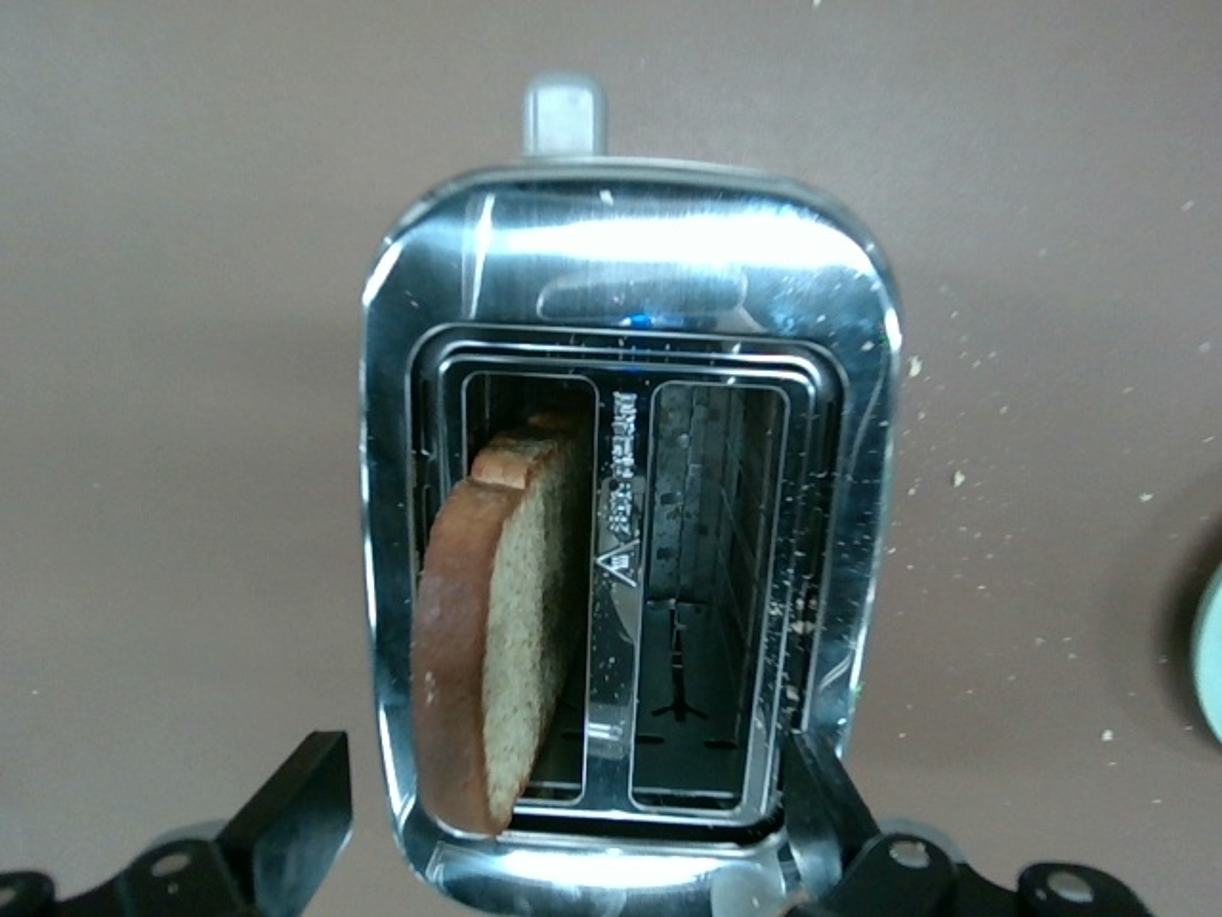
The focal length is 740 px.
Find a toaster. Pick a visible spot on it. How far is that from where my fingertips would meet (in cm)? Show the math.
Where the fingertips would meet: pixel (570, 746), depth ≈ 16.4 cm
Toaster: pixel (711, 306), depth ≈ 19.2 cm
Forward = object depth - fingertip depth = 19.2 - 16.4 = 2.8 cm
Right of the fingertips ≈ 3.5 cm
Down from the fingertips ≈ -10.4 cm
Total distance = √(forward² + right² + down²) = √(2.8² + 3.5² + (-10.4)²) = 11.3 cm
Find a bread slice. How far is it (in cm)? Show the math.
Pixel: (499, 616)
Edges: (486, 834), (510, 431)
Apparent span = √((510 - 486)² + (834 - 431)²) = 404 px
Real span ≈ 11.1 cm
Distance from the camera = focal length × real span / apparent span = 740 × 11.1 / 404 = 20.3 cm
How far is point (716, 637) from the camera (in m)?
0.254
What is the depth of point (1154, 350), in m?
0.369
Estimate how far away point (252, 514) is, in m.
0.410
